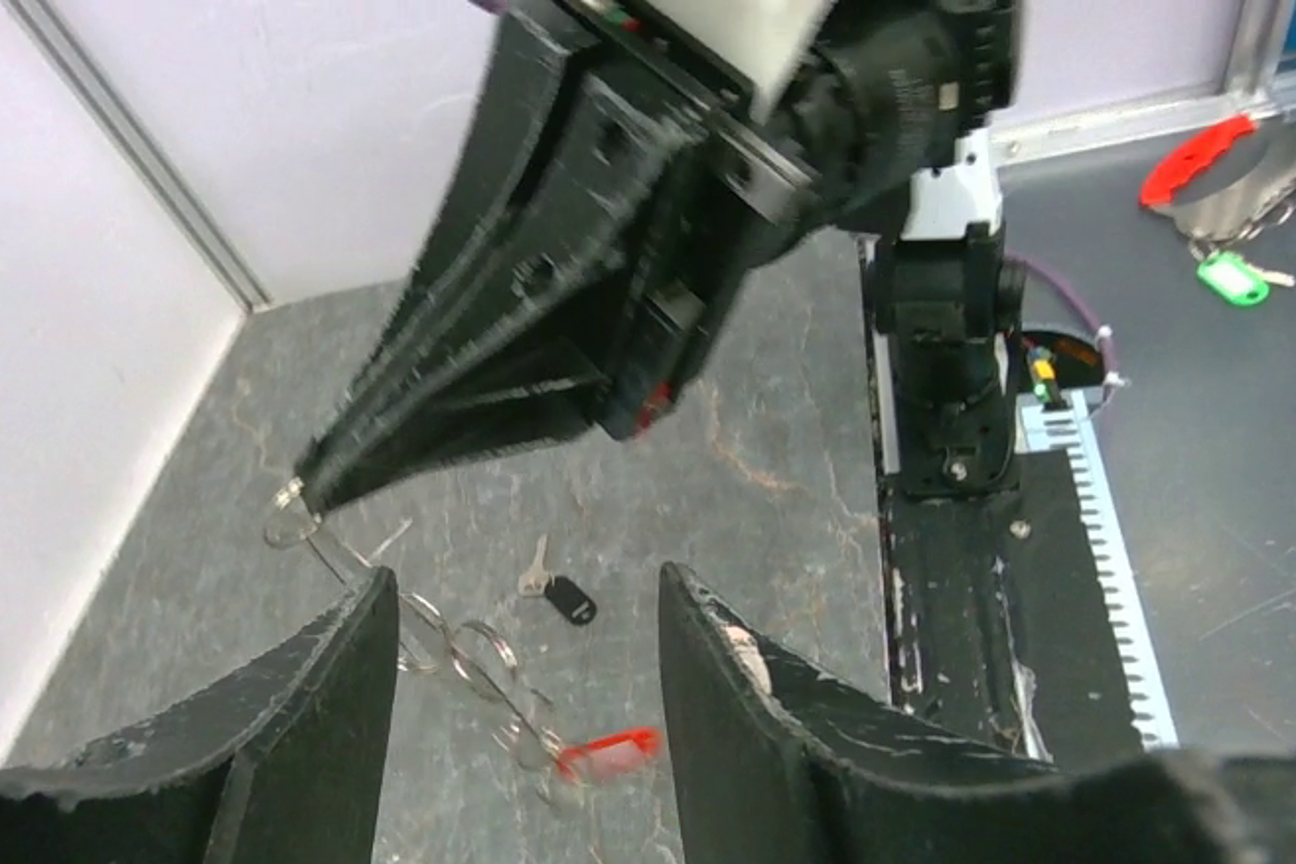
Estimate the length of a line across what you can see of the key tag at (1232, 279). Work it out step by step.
Actual size ≈ 4.5 cm
Edge pixels: (1209, 256), (1255, 302)
Size in the image = √((1255 − 1209)² + (302 − 256)²) = 65 px
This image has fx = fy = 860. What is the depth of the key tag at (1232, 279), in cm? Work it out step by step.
Distance = focal length × actual size ÷ size in the image = 860 × 4.5 ÷ 65 = 59.5 cm
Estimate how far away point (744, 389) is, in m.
0.680
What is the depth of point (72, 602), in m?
0.806
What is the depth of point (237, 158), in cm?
93.0
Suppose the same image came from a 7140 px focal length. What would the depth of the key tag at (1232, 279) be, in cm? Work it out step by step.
Distance = focal length × actual size ÷ size in the image = 7140 × 4.5 ÷ 65 = 494.3 cm
